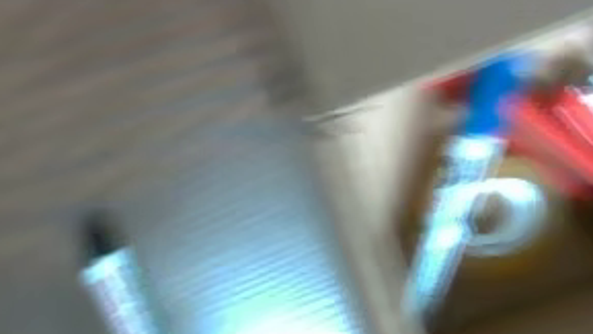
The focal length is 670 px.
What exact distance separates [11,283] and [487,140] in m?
0.208

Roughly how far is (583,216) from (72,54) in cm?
23.7

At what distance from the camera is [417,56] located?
201 millimetres

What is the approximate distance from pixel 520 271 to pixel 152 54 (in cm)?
19.5

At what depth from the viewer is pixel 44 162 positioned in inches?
10.81

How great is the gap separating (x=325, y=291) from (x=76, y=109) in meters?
0.136

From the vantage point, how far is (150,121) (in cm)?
28.0

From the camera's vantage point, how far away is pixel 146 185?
284mm

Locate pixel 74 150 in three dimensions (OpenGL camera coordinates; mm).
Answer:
(-94, 7, -276)

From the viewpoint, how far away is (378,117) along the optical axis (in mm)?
295

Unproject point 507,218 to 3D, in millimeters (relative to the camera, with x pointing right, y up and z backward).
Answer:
(94, -24, -307)

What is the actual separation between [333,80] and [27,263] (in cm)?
16.6

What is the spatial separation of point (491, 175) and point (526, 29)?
0.103m

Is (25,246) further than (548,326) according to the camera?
No

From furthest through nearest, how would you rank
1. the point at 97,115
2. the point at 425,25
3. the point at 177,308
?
the point at 177,308, the point at 97,115, the point at 425,25

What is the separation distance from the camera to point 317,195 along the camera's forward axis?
298 millimetres

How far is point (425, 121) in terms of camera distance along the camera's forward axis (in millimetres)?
299

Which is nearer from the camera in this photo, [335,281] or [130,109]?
[130,109]

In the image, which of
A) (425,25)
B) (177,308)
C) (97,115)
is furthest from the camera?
(177,308)

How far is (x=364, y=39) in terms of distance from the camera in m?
0.206

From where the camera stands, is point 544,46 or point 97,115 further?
point 544,46

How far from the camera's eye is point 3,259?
0.278 metres

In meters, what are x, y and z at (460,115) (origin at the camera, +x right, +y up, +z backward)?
(0.064, 0.019, -0.274)
